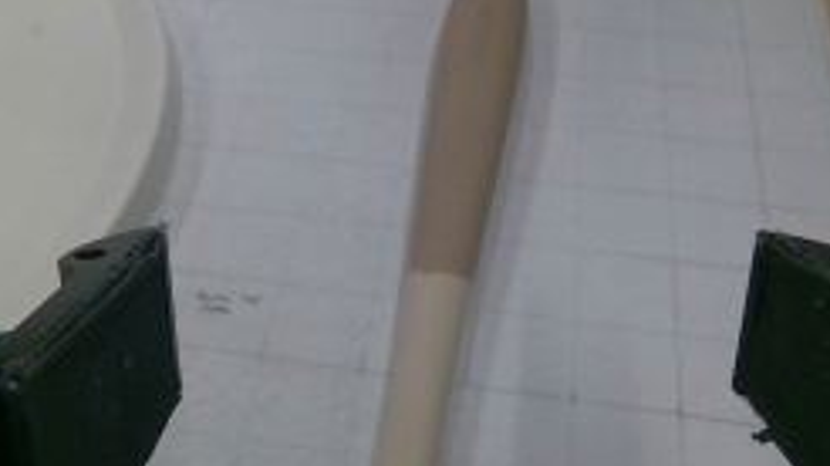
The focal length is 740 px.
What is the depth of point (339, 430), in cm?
16.4
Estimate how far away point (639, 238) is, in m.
0.185
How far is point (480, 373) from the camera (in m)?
0.169
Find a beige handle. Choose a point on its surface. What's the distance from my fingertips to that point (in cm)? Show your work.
Where the fingertips would meet: at (447, 281), depth: about 11.4 cm
Beige handle: at (480, 38), depth: about 20.2 cm
Ahead = object depth - fingertip depth = 20.2 - 11.4 = 8.8 cm
Right of the fingertips: about 1.7 cm
Down from the fingertips: about -6.1 cm
Total distance = sqrt(ahead^2 + right^2 + down^2) = sqrt(8.8^2 + 1.7^2 + (-6.1)^2) = 10.8 cm
